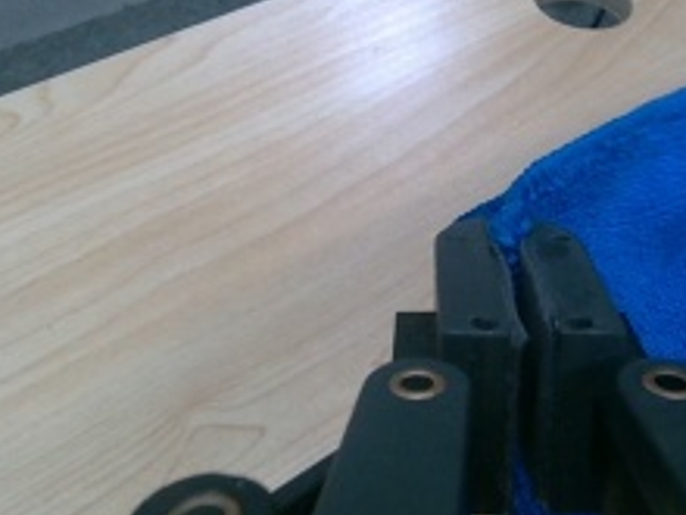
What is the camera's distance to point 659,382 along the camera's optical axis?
66mm

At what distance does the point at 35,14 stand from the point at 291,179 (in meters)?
1.234

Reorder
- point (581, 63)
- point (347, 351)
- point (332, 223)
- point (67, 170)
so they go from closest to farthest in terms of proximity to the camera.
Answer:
point (347, 351) < point (332, 223) < point (67, 170) < point (581, 63)

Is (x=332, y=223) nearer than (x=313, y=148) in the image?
Yes

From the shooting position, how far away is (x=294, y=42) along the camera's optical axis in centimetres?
30.8

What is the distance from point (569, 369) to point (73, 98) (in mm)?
270

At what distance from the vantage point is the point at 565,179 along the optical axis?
0.109m

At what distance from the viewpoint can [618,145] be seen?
0.373ft

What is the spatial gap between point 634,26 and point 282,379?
0.235m

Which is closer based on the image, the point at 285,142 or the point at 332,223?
the point at 332,223

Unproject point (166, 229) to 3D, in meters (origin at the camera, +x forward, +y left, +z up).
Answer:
(0.249, 0.061, 0.010)

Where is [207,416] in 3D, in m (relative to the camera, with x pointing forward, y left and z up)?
(0.207, 0.039, -0.047)

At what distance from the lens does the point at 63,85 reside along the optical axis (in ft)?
0.975

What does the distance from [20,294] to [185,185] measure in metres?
0.065

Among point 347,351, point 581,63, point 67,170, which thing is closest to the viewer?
point 347,351

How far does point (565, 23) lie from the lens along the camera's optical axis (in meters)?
0.310

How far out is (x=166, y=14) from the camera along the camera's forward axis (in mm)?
1280

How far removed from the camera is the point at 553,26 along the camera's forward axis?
0.308 meters

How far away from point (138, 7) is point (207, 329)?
122.2 centimetres

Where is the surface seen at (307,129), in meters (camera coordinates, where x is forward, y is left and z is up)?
(0.275, 0.014, 0.052)

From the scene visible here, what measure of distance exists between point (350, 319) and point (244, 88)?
0.122 metres

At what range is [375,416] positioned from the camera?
6.5cm

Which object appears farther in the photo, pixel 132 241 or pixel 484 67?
pixel 484 67
